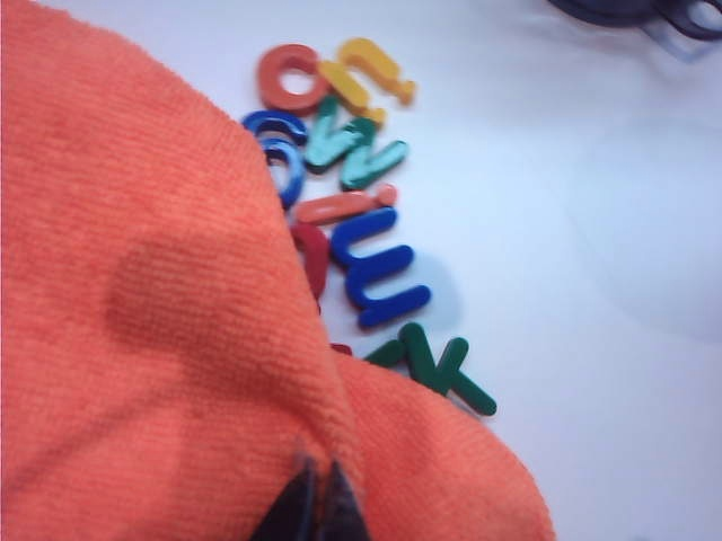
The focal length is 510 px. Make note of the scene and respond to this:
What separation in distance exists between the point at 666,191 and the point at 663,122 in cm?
2.6

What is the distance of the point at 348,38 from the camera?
0.585 ft

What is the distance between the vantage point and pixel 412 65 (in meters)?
0.178

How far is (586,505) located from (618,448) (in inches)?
0.78

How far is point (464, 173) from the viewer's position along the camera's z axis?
0.171 m

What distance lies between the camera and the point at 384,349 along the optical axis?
14.8cm

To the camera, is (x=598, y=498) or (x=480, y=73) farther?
(x=480, y=73)

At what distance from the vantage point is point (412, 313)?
157 millimetres

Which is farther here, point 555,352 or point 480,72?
point 480,72

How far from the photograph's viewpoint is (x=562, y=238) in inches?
6.66

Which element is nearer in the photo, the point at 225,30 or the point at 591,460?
the point at 591,460

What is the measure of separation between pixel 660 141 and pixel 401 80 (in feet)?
0.308

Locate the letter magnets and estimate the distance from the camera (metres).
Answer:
[361,225], 0.157 metres

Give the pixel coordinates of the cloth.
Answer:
(148, 327)

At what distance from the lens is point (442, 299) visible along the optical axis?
0.526 ft

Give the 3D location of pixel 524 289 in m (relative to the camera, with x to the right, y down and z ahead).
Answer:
(0.050, 0.006, 0.164)

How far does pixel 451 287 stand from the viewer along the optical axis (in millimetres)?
161

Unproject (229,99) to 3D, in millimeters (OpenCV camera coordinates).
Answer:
(-45, -56, 169)

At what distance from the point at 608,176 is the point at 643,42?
0.189 feet
